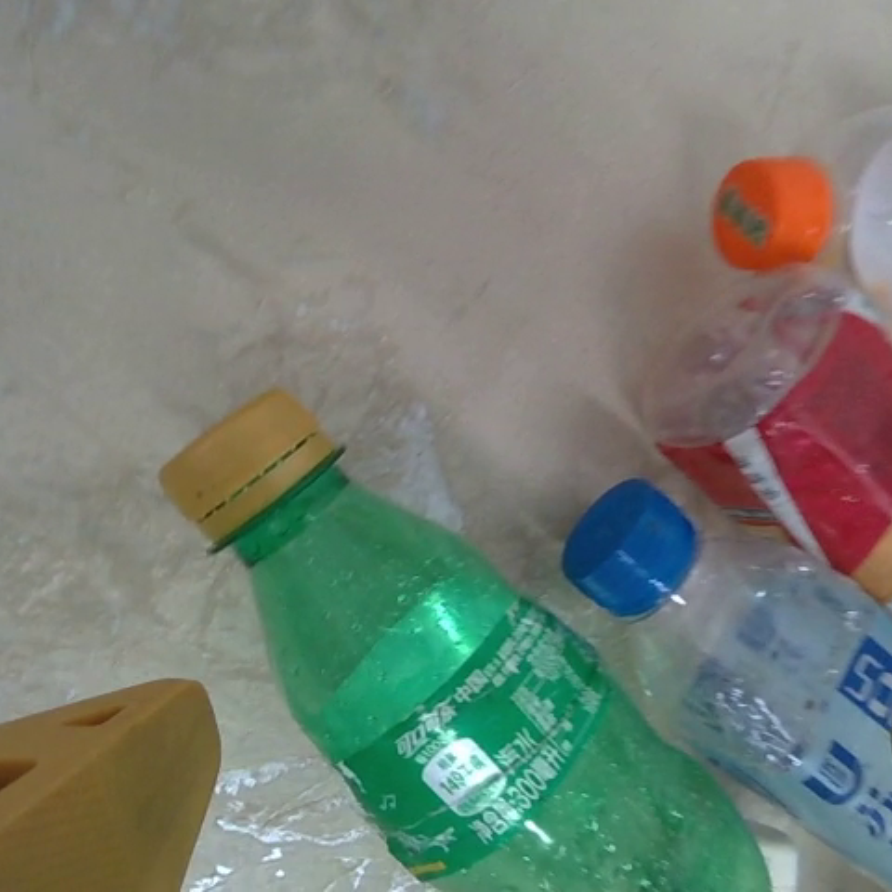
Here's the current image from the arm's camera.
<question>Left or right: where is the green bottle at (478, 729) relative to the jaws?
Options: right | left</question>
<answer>left</answer>
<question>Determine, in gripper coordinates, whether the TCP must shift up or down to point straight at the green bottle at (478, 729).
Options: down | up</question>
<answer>down</answer>
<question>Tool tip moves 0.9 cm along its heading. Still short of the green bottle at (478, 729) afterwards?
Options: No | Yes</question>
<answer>Yes</answer>
